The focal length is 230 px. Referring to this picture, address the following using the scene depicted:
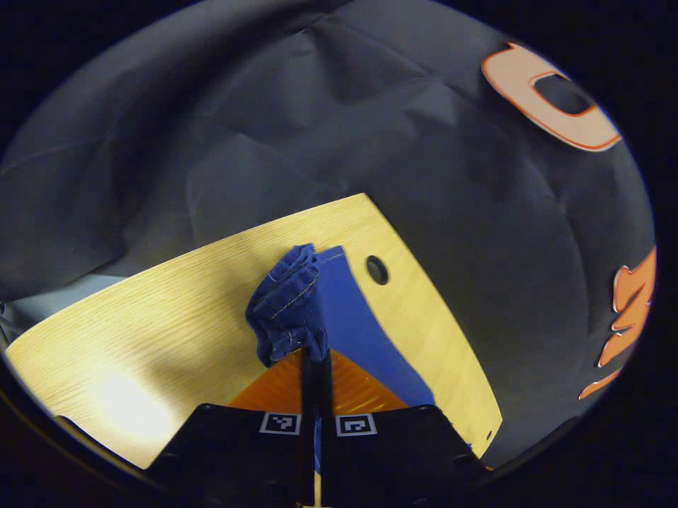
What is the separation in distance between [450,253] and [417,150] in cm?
23.8

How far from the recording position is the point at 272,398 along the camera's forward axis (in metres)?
0.071

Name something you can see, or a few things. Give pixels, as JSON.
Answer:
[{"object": "desk", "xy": [162, 318]}, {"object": "jeans", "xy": [289, 310]}, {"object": "black booth wall", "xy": [289, 126]}]

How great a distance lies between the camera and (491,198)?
12.96 inches

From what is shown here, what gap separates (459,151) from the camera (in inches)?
12.68

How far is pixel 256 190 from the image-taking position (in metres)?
0.466

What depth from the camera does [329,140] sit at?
400 mm

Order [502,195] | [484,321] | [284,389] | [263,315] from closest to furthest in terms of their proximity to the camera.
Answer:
1. [284,389]
2. [263,315]
3. [502,195]
4. [484,321]

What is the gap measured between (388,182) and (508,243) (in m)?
0.273

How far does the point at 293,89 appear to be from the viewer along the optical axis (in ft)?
1.061

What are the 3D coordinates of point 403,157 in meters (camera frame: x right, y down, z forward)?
(0.127, -0.207, 0.382)

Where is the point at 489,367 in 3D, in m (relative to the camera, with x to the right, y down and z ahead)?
(0.449, 0.365, 0.468)

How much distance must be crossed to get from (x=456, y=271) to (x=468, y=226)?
0.114 meters

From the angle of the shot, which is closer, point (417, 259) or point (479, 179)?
point (479, 179)

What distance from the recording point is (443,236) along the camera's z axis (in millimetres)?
420

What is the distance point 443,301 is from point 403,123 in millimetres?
430

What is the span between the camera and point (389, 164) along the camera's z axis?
0.402m

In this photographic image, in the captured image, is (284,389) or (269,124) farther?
(269,124)
